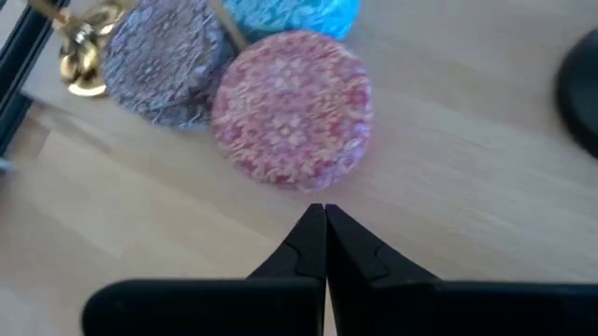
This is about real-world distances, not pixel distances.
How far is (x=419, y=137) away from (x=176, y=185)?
273mm

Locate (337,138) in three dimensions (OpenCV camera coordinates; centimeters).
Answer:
(1.4, -0.9, 10.4)

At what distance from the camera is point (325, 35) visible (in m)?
0.11

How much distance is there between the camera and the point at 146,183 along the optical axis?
0.34 meters

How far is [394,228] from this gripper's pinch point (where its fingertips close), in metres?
0.04

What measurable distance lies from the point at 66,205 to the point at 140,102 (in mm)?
325

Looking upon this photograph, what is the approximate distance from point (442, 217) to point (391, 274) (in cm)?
7.6

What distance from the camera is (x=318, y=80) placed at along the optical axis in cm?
10.9

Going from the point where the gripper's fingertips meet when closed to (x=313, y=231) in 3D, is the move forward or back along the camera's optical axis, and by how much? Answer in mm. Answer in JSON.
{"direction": "back", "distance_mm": 27}

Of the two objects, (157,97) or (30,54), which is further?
(30,54)

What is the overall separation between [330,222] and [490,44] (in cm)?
11.3

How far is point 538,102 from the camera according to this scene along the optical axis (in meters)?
0.12

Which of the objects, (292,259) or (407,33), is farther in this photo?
(407,33)

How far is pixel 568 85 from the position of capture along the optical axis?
119 mm

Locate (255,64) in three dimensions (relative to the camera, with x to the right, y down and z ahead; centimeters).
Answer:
(-1.6, -3.9, 11.7)

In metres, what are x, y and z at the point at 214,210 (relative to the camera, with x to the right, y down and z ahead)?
(-0.086, 0.046, 0.313)

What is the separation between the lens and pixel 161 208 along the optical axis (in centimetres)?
32.9

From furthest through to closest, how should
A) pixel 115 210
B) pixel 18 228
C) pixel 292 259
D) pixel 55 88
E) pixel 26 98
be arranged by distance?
pixel 26 98 → pixel 18 228 → pixel 115 210 → pixel 55 88 → pixel 292 259

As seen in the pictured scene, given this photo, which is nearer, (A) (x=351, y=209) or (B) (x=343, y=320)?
(B) (x=343, y=320)

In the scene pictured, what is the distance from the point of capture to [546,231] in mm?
114

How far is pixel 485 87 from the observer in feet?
0.43

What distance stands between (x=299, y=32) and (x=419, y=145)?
6.9cm

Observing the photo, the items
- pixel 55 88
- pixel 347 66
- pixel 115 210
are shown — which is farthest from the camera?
pixel 115 210

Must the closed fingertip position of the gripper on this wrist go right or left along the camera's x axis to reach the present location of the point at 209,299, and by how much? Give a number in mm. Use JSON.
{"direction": "left", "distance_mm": 20}

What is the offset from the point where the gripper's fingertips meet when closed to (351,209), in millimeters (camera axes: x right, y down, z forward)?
(13, 1, 26)

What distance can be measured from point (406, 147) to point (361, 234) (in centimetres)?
6.8

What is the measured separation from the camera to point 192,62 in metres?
0.13
